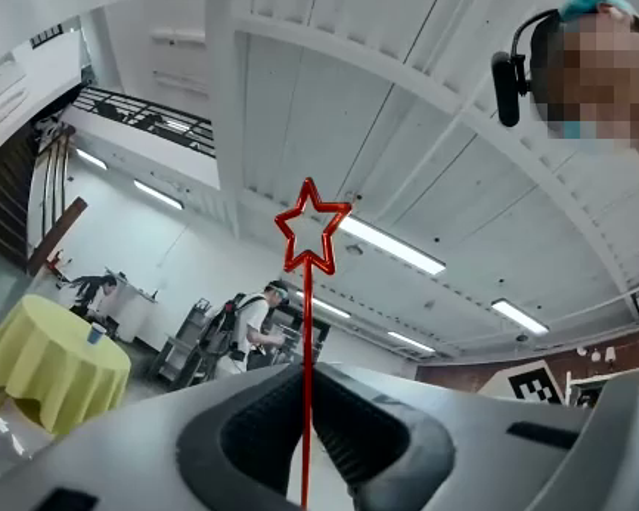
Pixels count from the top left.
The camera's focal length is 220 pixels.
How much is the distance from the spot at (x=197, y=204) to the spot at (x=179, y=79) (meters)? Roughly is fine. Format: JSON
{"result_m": 5.2}

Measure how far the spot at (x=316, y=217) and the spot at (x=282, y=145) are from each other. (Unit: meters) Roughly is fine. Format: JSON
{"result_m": 1.1}

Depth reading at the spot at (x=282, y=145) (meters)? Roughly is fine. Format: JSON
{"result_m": 2.1}

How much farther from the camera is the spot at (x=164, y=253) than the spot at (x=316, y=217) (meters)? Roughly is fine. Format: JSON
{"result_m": 0.5}

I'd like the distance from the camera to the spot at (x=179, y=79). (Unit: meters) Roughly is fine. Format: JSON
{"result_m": 5.1}

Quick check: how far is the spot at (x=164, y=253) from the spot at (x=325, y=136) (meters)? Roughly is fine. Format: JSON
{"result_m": 3.3}

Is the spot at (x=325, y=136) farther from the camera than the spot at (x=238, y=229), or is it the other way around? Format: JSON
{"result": "spot at (x=238, y=229)"}

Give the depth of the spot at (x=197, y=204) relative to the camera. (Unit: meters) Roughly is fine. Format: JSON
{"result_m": 3.8}

